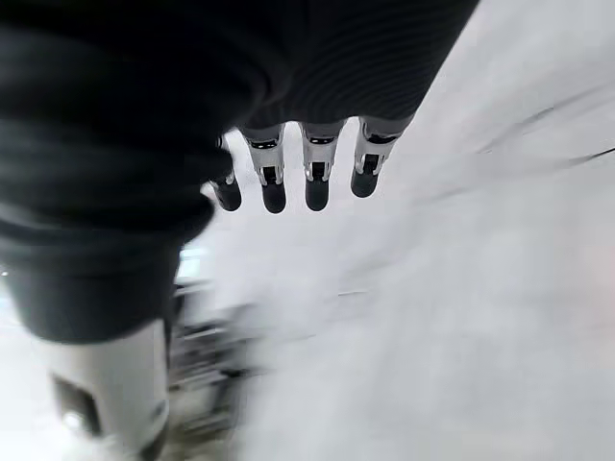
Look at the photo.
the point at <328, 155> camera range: 0.153 meters
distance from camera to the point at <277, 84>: 0.067 meters
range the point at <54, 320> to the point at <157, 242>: 0.022 meters
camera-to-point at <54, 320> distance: 0.051 meters
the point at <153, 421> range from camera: 0.072 meters
